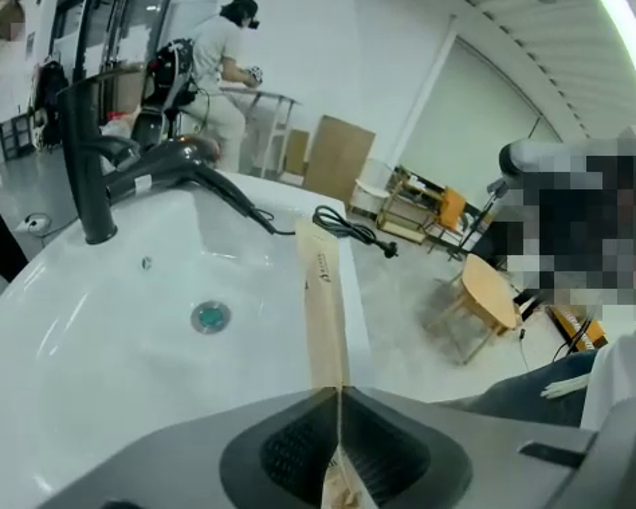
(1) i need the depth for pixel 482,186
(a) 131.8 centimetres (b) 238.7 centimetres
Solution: (b)
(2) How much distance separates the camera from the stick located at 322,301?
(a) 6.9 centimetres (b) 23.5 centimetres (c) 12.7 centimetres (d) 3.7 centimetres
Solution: (c)
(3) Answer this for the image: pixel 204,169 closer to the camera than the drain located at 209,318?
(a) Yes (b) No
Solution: (b)
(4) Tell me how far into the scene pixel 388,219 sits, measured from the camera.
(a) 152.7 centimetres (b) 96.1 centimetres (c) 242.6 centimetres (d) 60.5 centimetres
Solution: (c)
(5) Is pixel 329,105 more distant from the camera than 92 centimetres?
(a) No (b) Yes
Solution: (b)
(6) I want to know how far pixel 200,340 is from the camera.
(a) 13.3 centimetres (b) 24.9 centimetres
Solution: (b)
